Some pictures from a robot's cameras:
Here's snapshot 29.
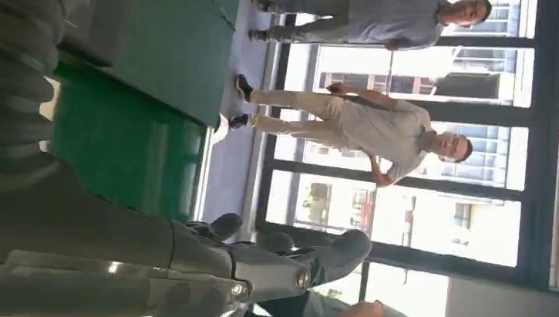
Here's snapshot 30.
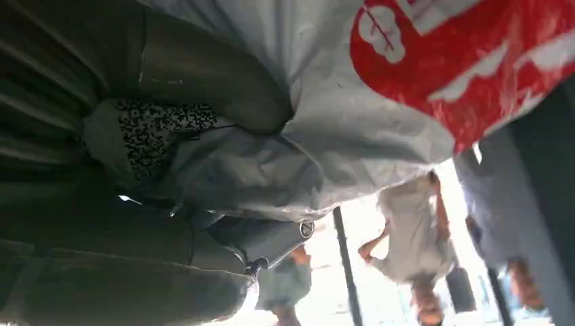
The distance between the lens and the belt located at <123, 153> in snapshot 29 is 55 cm.
